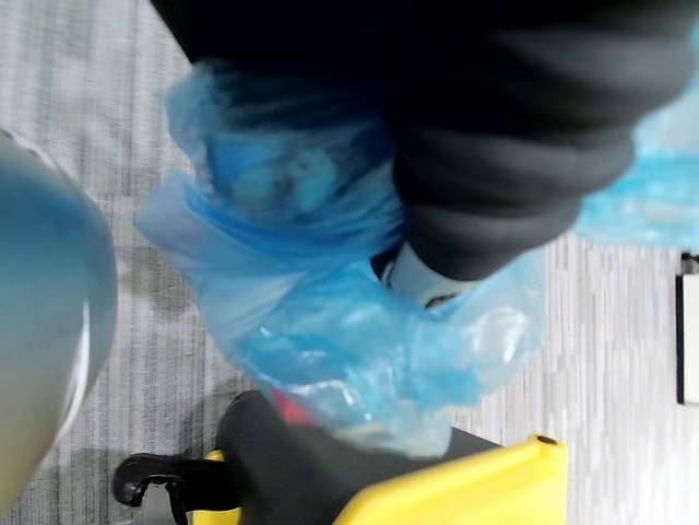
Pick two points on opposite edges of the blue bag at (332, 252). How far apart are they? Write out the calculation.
True span ≈ 13.3 cm
Edge pixels: (174, 86), (475, 402)
Span in pixels = √((475 - 174)² + (402 - 86)²) = 436 px
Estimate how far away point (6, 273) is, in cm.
14.6
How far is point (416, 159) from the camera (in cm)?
6.0
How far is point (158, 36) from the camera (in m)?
0.514
